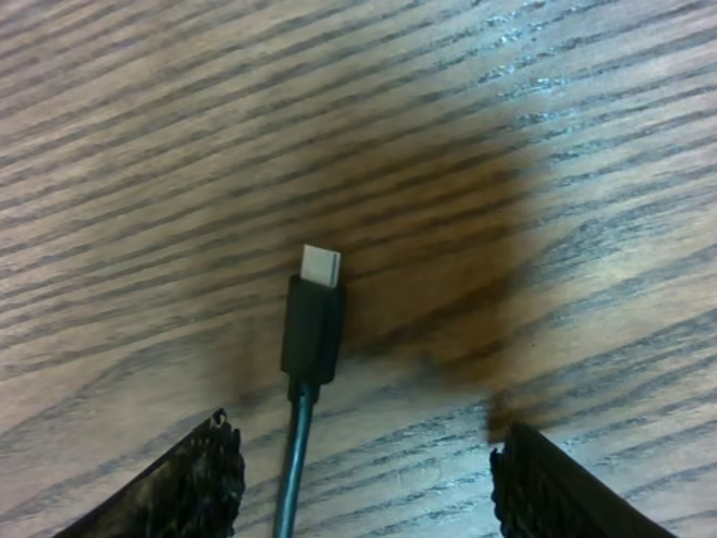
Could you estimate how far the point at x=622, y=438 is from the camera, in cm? The depth is 9.8 centimeters.
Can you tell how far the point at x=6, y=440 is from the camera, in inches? It's roughly 4.8 inches from the lens.
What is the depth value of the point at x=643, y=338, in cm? I'd estimate 9.3 centimeters.
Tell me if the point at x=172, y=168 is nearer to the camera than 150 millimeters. yes
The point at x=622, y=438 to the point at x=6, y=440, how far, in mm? They're about 144 millimeters apart.
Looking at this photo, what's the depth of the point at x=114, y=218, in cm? Close to 10.6 centimeters.
